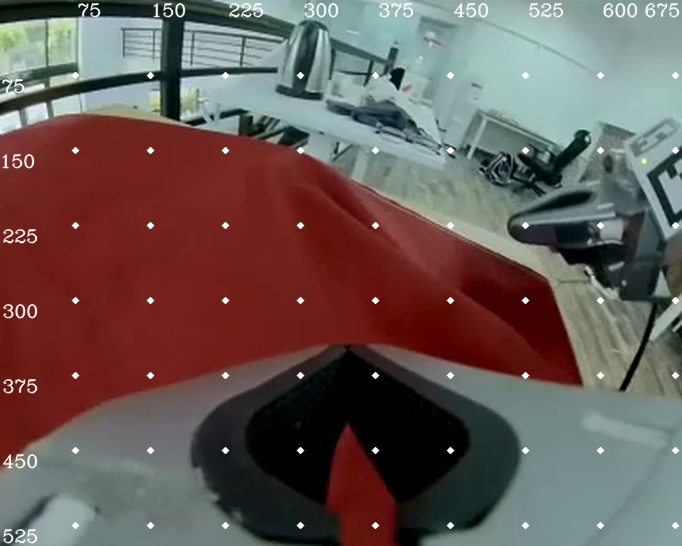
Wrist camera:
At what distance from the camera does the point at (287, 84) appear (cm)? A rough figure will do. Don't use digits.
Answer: Sixty-three centimetres
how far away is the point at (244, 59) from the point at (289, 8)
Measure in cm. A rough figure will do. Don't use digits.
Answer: One hundred thirty-nine centimetres
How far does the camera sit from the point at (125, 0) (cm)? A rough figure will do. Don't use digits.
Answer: Thirty-one centimetres
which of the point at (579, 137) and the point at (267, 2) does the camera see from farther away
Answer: The point at (267, 2)
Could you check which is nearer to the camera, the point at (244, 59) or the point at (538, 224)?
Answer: The point at (538, 224)
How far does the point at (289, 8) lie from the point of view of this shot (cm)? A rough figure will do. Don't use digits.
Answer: Three hundred fifty-eight centimetres
